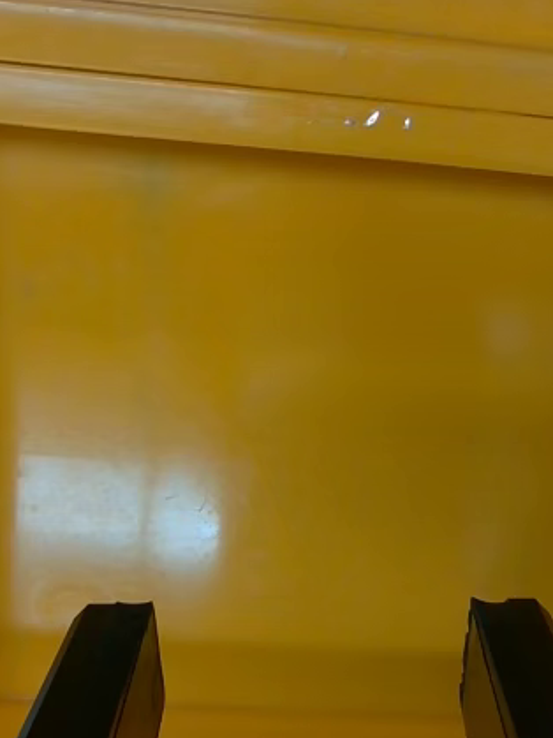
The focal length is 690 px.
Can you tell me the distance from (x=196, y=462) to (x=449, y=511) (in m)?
0.109

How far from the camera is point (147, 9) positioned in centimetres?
22.0

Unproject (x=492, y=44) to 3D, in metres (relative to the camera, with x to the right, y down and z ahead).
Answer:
(0.073, -0.110, 0.221)

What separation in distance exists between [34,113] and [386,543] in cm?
22.1

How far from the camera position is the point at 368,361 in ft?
0.889

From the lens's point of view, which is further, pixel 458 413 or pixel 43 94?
pixel 458 413

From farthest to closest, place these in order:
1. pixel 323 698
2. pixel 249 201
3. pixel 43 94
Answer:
pixel 323 698 > pixel 249 201 > pixel 43 94

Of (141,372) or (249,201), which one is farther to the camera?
(141,372)

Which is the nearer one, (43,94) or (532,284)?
(43,94)

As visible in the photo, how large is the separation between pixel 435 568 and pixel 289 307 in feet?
0.451

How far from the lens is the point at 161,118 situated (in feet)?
0.575

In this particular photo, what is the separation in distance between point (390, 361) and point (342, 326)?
0.079ft

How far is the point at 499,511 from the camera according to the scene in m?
0.299

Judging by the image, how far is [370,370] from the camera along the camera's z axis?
273 mm

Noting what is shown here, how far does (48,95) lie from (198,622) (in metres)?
0.238

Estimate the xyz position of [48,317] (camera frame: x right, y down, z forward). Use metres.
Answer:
(-0.086, -0.020, 0.266)

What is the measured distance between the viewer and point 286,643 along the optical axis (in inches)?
12.96

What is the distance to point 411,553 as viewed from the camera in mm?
308

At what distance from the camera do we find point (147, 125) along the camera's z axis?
17.6 cm

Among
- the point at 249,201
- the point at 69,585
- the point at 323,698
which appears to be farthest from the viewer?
the point at 323,698

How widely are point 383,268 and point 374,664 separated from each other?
0.191 metres

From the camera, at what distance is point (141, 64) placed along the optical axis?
0.169 meters

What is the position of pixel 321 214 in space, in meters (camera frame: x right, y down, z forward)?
(0.016, -0.056, 0.247)
